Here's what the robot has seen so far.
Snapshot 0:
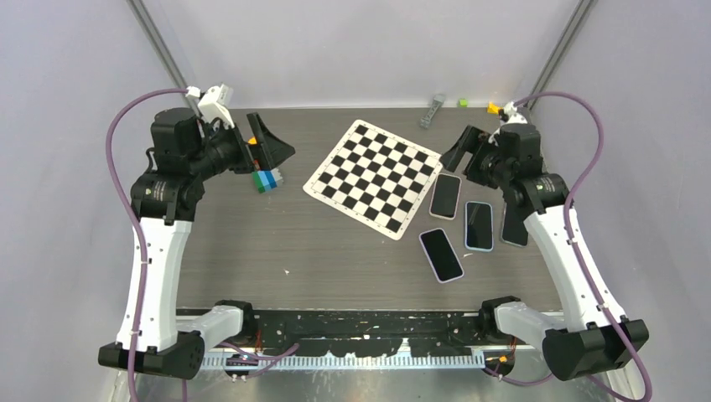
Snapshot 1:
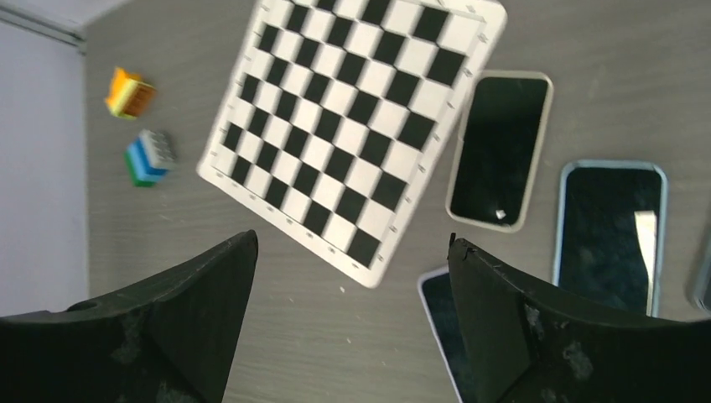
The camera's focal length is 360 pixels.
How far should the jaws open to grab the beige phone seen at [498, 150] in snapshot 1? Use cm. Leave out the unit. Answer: 7.9
